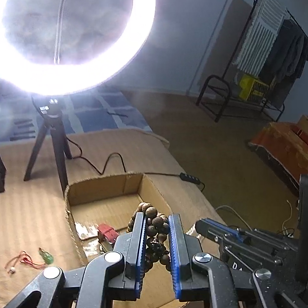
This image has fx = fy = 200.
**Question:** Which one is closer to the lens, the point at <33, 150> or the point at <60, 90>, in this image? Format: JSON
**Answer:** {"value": "point at <60, 90>"}

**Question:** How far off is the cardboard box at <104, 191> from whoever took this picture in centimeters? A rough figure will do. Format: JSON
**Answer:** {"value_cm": 39}

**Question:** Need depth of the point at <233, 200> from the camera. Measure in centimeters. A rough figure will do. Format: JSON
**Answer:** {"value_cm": 102}

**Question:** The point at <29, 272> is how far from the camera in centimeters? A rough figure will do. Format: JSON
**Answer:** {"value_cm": 23}

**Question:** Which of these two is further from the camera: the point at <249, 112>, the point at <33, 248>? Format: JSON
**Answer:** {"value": "point at <249, 112>"}

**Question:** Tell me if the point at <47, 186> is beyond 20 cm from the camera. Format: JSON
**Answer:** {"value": true}

